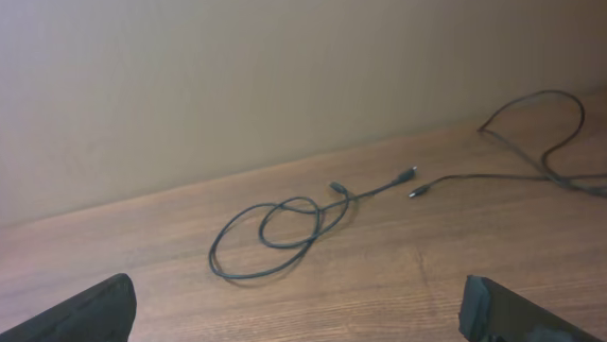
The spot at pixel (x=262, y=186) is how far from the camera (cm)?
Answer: Around 57.9cm
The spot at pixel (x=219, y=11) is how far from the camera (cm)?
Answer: Around 53.8cm
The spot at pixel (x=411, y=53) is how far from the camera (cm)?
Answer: Around 56.0cm
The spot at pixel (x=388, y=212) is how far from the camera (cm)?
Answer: Around 42.4cm
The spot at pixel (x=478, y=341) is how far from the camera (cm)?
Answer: Around 8.8cm
